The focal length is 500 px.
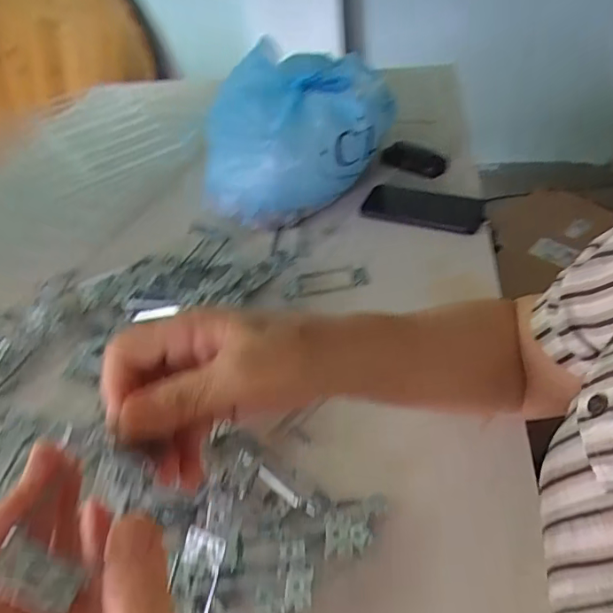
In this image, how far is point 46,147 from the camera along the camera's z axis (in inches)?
34.86

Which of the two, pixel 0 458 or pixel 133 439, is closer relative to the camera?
pixel 133 439

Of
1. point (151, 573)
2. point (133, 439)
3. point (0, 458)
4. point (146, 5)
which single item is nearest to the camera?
point (151, 573)

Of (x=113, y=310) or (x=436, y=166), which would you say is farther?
(x=436, y=166)

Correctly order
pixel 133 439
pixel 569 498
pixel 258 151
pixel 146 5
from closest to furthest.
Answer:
1. pixel 133 439
2. pixel 569 498
3. pixel 258 151
4. pixel 146 5

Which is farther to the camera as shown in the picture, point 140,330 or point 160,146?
point 160,146

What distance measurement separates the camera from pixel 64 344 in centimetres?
57.9

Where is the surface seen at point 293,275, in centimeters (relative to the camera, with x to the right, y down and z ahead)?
(-1.7, -3.9, 63.8)

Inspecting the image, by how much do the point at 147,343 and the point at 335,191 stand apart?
0.488 m

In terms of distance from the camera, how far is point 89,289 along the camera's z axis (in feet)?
2.078

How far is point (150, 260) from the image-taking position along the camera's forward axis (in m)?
0.672

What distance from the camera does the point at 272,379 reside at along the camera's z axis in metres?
0.265

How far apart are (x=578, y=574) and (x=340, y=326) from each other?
185 millimetres

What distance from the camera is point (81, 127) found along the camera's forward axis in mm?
890

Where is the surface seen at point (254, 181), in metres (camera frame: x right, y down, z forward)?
(-0.072, -0.173, 0.683)

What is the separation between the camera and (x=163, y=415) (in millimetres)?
260

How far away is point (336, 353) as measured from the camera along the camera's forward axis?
0.297m

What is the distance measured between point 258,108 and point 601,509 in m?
0.633

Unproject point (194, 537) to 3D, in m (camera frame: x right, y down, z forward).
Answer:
(-0.082, 0.170, 0.364)

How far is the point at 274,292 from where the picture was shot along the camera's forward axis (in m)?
0.614

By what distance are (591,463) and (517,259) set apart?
3.361 ft

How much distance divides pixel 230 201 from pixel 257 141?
93 millimetres

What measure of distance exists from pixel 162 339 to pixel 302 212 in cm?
46.8
